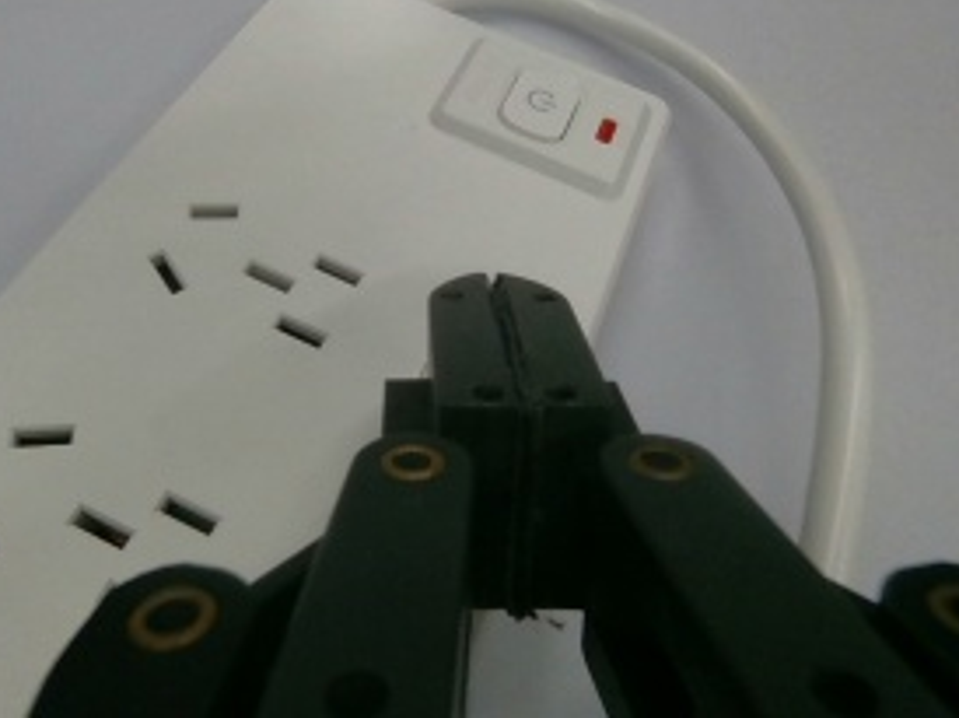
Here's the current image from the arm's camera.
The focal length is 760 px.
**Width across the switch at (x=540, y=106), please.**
approx. 1.3cm

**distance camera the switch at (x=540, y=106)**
approx. 14.7cm

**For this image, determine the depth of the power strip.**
approx. 13.8cm

